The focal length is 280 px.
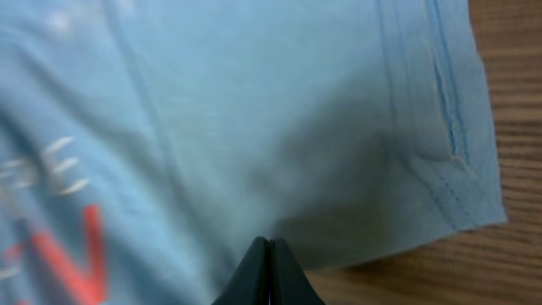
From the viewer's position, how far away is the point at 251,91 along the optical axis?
11.7 centimetres

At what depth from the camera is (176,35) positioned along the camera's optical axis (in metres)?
0.130

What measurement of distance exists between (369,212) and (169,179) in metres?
0.087

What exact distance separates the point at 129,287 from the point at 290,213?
0.286 ft

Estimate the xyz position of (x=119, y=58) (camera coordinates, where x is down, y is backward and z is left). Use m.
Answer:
(-0.048, -0.141, 0.077)

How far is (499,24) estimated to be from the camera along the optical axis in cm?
9.1

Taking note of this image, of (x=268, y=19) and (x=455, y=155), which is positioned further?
(x=268, y=19)

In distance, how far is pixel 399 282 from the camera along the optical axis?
9.6 cm

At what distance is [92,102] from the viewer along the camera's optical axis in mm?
146

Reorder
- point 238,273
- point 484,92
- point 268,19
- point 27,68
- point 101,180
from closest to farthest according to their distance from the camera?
point 238,273, point 484,92, point 268,19, point 101,180, point 27,68

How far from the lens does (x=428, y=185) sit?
9.4cm

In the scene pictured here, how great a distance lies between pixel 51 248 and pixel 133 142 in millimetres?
77

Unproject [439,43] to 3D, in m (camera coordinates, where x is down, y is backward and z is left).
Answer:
(-0.038, -0.095, -0.060)

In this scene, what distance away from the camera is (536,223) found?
0.085m

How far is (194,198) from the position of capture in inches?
4.82

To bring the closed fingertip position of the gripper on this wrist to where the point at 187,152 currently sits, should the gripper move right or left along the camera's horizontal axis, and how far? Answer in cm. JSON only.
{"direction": "left", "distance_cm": 3.7}

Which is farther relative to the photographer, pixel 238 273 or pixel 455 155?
pixel 455 155

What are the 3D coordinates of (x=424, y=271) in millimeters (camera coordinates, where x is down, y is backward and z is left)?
(41, -94, -54)

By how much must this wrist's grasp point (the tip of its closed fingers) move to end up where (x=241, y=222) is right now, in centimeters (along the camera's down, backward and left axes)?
(-0.5, -2.0, 1.1)

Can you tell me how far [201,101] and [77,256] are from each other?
0.105m

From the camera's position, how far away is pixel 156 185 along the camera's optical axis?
12.9cm

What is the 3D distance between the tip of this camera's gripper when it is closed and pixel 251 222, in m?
0.021

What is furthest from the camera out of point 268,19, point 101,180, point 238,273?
point 101,180

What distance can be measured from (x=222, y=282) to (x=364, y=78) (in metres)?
0.100

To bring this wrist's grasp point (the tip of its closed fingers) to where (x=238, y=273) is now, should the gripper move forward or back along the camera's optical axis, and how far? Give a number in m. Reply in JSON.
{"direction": "back", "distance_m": 0.028}

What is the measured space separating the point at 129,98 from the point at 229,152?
0.063 m

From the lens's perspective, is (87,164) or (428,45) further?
(87,164)
